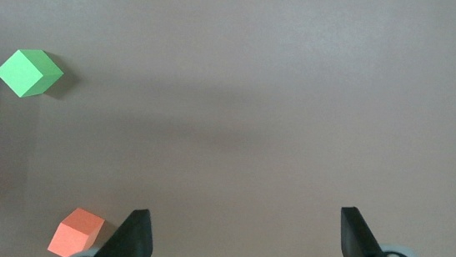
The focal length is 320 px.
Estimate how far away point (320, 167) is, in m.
0.65
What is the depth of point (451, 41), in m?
0.61
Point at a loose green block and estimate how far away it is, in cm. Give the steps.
Pixel: (31, 73)
Edges: (12, 90), (48, 54)
Apparent size = √((48 - 12)² + (90 - 54)²) = 51 px
Actual size ≈ 8.9 cm
Depth = focal length × actual size / apparent size = 320 × 8.9 / 51 = 55.8 cm
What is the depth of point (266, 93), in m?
0.63
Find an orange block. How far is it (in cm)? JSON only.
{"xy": [75, 233], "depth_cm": 60.7}
